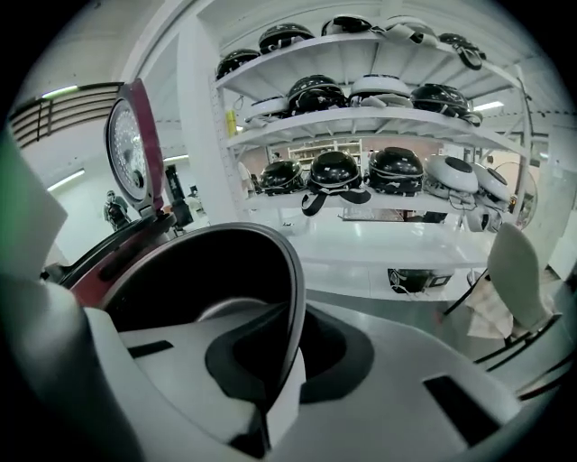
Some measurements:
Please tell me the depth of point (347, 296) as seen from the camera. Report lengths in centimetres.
about 101 centimeters
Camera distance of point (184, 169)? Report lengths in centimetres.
about 444 centimeters
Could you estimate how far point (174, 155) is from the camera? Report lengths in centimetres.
about 348 centimeters
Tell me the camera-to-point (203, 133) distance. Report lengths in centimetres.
about 65 centimeters
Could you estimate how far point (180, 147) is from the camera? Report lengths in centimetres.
about 353 centimeters
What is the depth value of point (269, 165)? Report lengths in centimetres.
about 99 centimeters
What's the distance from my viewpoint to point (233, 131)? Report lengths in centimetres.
about 70 centimeters
